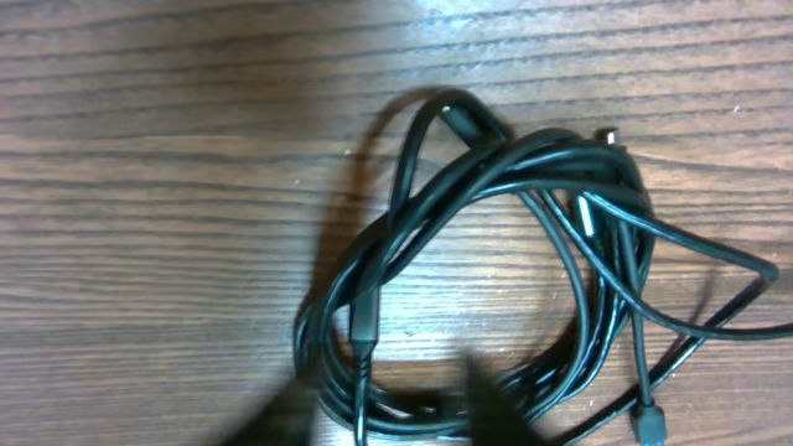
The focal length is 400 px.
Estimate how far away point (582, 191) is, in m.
0.124
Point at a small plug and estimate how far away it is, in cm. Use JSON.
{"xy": [648, 414], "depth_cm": 20.5}
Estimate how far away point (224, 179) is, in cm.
13.2
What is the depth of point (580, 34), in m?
0.123
